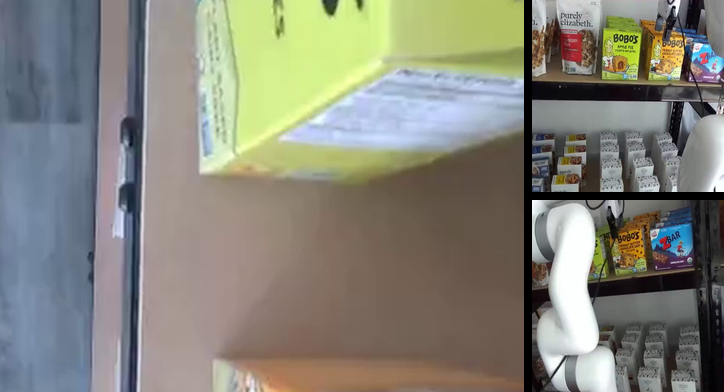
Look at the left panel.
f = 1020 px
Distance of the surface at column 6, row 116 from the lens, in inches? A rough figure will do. About 40 in from the camera.
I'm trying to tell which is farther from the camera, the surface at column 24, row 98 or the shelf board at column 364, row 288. It's the surface at column 24, row 98.
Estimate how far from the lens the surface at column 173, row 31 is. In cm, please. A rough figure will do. About 30 cm from the camera.
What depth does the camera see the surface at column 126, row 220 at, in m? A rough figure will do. Approximately 0.32 m.
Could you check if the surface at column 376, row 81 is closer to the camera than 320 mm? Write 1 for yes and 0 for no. 1
